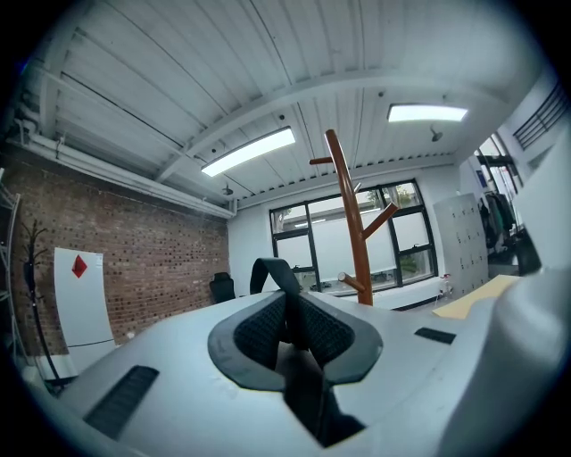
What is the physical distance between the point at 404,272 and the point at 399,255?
14.86 inches

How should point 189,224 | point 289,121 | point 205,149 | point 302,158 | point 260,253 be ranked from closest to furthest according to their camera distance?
point 289,121 < point 205,149 < point 302,158 < point 189,224 < point 260,253

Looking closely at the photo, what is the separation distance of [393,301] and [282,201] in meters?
2.992

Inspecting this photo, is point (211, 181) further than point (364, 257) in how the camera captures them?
Yes

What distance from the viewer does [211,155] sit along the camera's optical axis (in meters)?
1.598

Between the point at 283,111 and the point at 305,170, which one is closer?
the point at 283,111

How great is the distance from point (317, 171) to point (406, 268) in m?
2.611

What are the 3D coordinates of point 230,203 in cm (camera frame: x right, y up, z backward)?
(-135.9, 60.2, -304.2)

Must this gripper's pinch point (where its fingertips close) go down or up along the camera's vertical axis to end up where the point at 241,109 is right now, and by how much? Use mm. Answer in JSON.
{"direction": "up", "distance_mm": 1199}

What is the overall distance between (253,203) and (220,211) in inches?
29.45

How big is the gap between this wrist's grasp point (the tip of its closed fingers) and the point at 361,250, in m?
0.201

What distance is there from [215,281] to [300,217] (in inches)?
85.63

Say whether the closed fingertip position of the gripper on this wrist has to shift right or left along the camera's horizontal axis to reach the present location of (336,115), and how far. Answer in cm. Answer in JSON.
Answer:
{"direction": "right", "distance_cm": 56.1}

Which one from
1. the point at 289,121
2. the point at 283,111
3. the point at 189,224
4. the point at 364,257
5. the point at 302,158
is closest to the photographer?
the point at 364,257

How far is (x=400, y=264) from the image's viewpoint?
2.128 m

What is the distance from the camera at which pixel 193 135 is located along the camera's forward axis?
1.203 m

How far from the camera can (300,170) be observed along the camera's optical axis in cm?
227.5

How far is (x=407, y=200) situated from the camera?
2250 millimetres

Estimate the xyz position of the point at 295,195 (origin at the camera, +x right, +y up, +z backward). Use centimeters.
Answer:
(17.7, 71.6, -283.8)

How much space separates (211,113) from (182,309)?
9.200ft

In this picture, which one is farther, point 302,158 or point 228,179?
point 228,179

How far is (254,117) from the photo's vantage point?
3.322 feet

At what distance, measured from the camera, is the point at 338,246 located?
2616 millimetres

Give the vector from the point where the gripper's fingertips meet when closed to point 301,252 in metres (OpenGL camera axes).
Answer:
(0.284, -0.462, -2.736)

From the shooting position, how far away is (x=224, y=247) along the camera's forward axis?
2975 mm

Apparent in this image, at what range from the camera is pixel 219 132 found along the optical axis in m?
1.098

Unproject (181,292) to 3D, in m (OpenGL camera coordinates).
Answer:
(-1.784, -1.082, -1.794)
